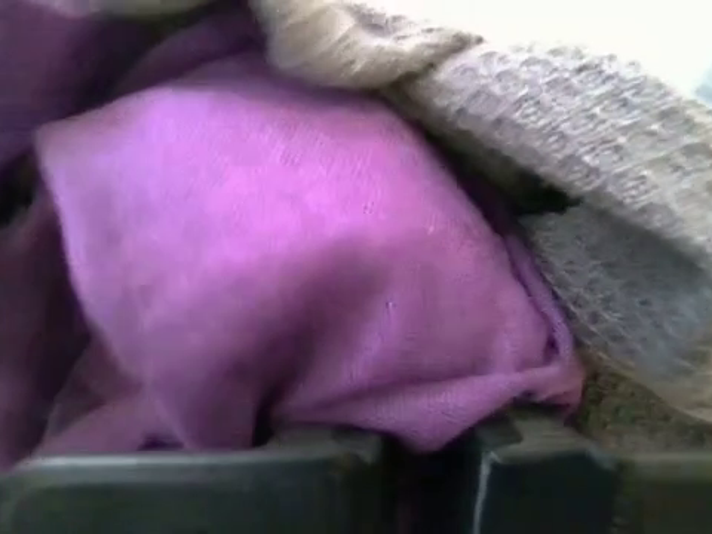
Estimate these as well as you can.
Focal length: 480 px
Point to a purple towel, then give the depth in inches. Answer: (291, 254), 2.6 in
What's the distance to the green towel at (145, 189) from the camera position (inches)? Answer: no green towel in this image
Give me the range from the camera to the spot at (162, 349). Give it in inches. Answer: 2.6
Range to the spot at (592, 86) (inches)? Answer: 2.8
